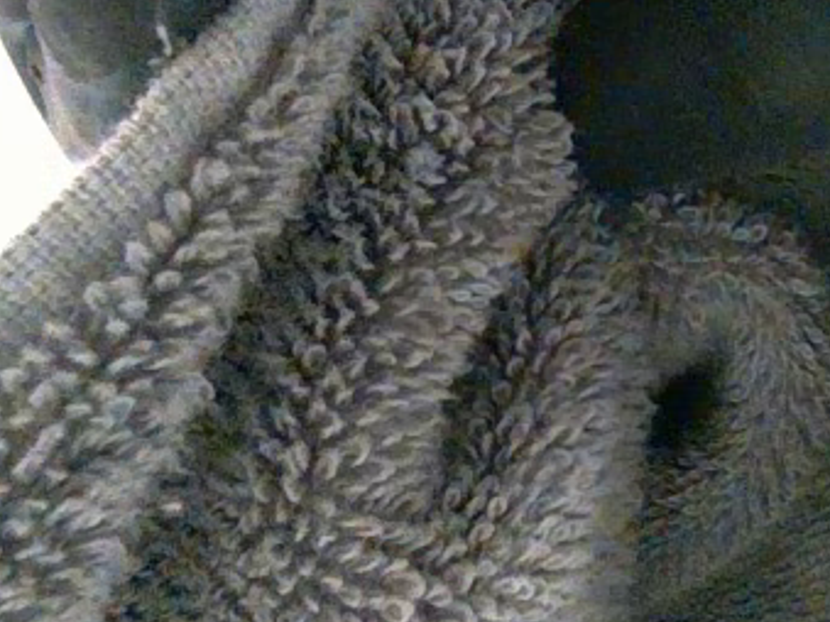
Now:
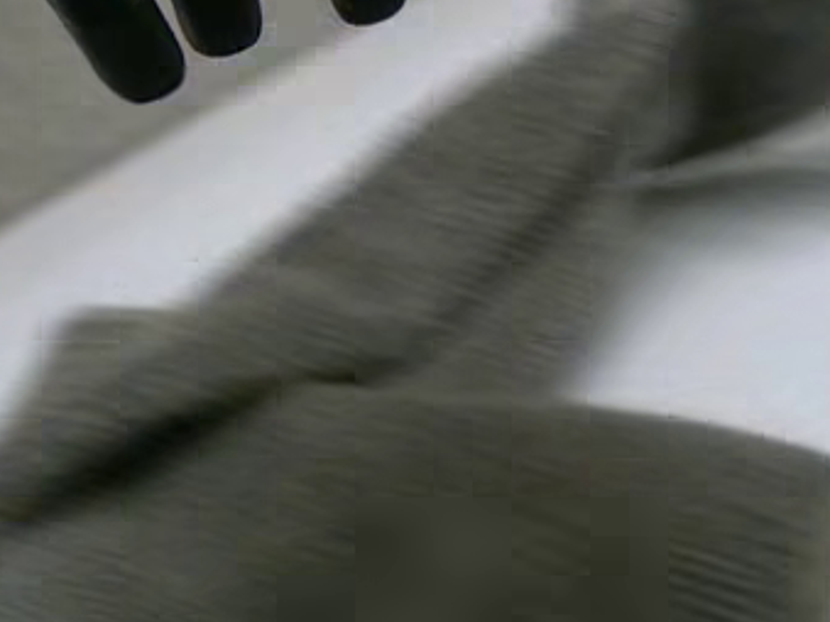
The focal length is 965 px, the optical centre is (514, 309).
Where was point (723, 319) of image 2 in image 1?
out of view
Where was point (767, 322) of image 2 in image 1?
out of view
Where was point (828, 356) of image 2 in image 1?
out of view
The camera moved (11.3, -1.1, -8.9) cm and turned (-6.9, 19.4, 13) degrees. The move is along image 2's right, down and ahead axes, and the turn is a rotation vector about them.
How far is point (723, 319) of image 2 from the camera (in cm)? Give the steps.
Same point in image 1: out of view, so can't triangulate
Estimated depth ~ 35.5 cm
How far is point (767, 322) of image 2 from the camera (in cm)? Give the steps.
Same point in image 1: out of view, so can't triangulate
Estimated depth ~ 34.8 cm
